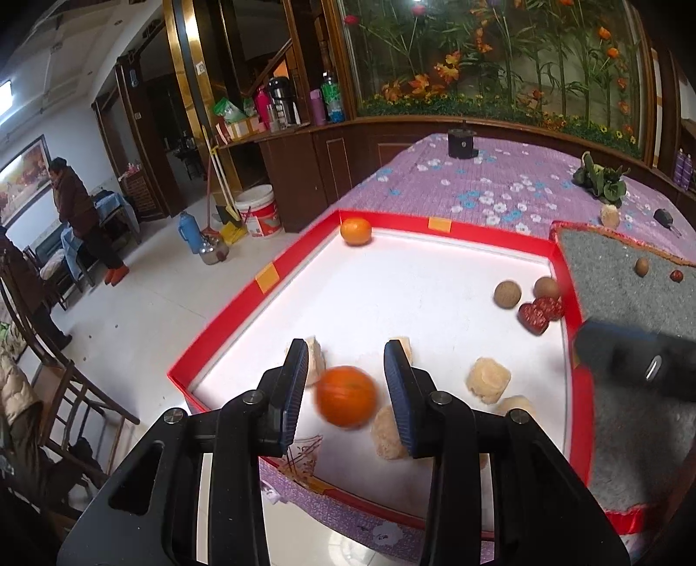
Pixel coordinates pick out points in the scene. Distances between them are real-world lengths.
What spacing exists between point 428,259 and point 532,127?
1.365 meters

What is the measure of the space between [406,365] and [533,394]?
0.377 feet

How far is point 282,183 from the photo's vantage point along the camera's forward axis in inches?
66.53

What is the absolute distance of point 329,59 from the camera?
3.986 ft

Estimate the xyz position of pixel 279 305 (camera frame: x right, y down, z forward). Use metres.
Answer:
(-0.058, 0.019, 0.235)

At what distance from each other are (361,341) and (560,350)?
157mm

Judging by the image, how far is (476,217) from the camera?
321mm

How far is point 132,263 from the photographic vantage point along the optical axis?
89.89 inches

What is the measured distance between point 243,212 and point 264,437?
201.0 cm

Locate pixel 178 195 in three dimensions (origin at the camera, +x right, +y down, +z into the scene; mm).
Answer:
(-2342, -1253, 3105)

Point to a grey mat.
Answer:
[631,279]

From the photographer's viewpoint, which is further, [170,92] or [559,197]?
[170,92]

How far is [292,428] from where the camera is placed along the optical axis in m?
0.076

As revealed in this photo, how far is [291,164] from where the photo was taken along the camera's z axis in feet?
5.078

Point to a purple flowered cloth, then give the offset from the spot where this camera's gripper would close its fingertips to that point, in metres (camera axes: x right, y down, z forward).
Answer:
[500,183], offset (0.279, -0.215, 0.266)

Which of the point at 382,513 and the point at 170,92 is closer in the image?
the point at 382,513

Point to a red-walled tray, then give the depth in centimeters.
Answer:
(279, 279), 25.1 centimeters

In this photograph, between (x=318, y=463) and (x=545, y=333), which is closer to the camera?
(x=318, y=463)

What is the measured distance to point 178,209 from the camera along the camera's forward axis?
10.354 ft

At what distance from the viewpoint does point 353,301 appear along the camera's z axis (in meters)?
0.228
